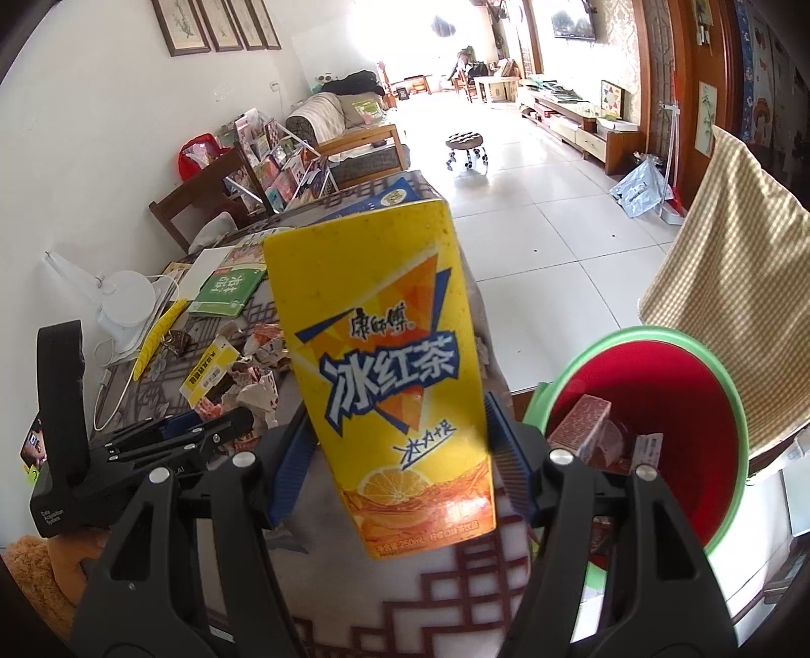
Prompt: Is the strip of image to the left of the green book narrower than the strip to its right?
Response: Yes.

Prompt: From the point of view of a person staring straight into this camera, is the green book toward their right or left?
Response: Right.

